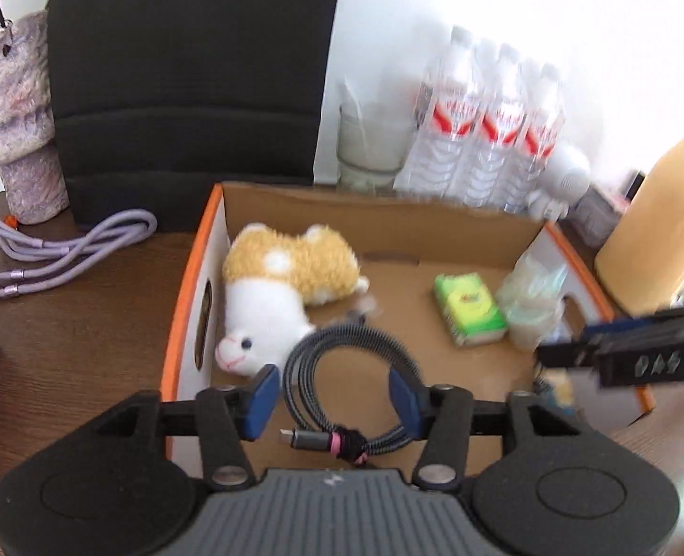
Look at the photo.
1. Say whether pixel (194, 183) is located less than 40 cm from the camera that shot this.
yes
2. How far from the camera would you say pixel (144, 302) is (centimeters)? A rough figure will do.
26 cm
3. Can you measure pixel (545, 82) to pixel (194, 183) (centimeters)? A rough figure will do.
41 cm
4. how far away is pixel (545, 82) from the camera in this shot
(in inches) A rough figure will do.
13 in
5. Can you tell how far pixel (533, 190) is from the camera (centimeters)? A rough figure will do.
43 cm
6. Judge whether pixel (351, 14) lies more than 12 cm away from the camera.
yes
